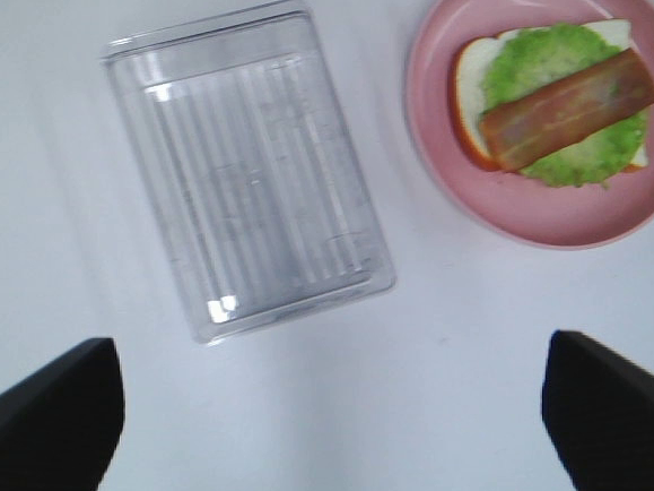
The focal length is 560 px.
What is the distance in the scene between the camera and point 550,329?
40.8cm

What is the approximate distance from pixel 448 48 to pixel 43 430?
379 millimetres

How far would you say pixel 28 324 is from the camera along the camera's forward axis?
0.382 meters

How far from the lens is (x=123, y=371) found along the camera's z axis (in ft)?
1.267

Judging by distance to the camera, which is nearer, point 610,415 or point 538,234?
point 610,415

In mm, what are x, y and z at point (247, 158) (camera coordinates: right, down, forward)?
(-56, -61, 394)

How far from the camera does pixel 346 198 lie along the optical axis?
398 millimetres

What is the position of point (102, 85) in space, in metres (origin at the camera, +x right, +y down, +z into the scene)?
(-0.155, -0.110, 0.385)

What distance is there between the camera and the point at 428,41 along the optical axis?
1.288 ft

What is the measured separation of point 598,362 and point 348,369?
0.998ft

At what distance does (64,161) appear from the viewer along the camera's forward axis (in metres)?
0.383

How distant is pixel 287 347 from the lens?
1.293 feet

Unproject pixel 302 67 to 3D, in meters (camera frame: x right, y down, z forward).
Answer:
(-0.018, -0.128, 0.398)

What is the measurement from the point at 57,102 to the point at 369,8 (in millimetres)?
229

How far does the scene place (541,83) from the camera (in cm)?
38.4

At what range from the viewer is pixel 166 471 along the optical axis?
15.25 inches

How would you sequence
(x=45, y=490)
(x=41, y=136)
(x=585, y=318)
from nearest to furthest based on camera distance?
1. (x=45, y=490)
2. (x=41, y=136)
3. (x=585, y=318)

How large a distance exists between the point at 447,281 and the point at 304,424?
0.143 meters

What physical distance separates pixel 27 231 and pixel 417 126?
273 mm

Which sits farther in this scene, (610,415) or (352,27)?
(352,27)

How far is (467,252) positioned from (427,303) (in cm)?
4.7

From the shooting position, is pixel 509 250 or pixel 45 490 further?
pixel 509 250

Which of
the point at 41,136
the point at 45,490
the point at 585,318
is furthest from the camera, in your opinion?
the point at 585,318
